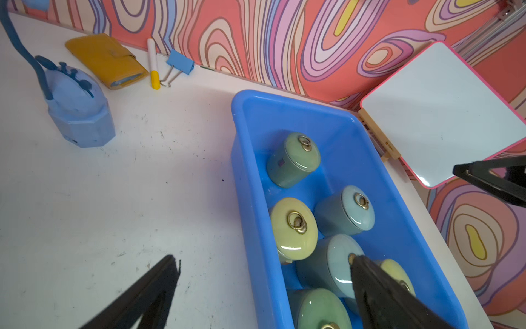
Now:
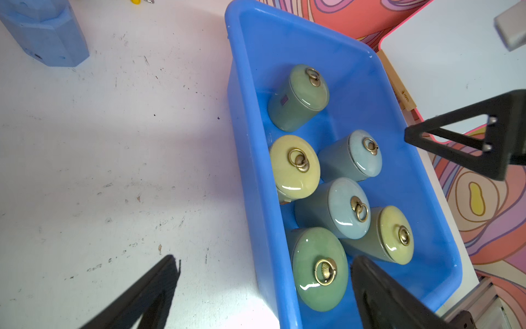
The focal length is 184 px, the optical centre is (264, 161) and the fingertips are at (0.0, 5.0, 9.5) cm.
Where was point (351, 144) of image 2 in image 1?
[344, 200]
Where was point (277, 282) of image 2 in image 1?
out of view
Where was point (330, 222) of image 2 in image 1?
[330, 281]
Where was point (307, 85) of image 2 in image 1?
[300, 150]
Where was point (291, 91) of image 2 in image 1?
[286, 156]
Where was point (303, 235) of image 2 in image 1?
[306, 297]
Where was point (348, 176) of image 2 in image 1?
[344, 231]
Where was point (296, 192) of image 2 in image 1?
[296, 252]
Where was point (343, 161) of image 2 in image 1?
[338, 216]
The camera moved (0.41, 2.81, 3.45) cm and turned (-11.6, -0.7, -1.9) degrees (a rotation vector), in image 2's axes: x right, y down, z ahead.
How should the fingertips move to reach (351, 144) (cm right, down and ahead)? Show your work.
In image 1: (344, 200)
Lens distortion: small, but non-square pixels can throw off triangulation
Estimated depth ≈ 29.8 cm
Right of the camera ≈ 14.1 cm
Down from the camera ≈ -2.6 cm
Offset = (right, down, depth) - fingertips = (14.1, -2.6, 29.8) - (0.0, 5.0, 9.5) = (14.1, -7.6, 20.3) cm
Is that point where the fingertips would close? no
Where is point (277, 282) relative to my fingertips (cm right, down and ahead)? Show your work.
In image 1: out of view, so can't triangulate
Estimated depth ≈ 15.2 cm
Right of the camera ≈ 1.1 cm
Down from the camera ≈ 9.4 cm
Offset = (right, down, depth) - fingertips = (1.1, 9.4, 15.2) - (0.0, 5.0, 9.5) = (1.1, 4.4, 5.7) cm
Is that point where the fingertips would close? no
